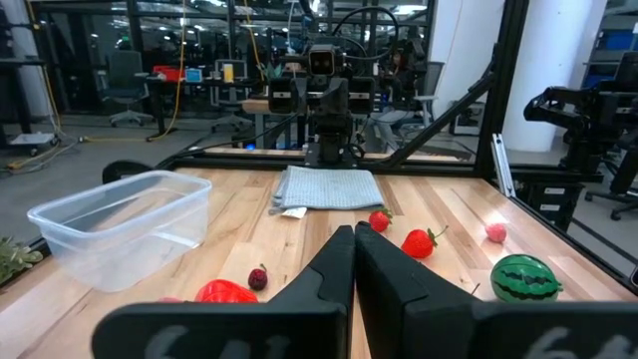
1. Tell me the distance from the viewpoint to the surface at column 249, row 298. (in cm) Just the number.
30.5
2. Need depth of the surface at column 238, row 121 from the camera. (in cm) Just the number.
461.6
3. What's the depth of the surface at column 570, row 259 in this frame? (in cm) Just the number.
46.0
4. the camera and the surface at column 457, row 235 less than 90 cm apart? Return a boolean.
true
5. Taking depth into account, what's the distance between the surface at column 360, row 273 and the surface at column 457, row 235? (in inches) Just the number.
18.7
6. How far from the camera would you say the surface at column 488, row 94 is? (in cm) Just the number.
73.4
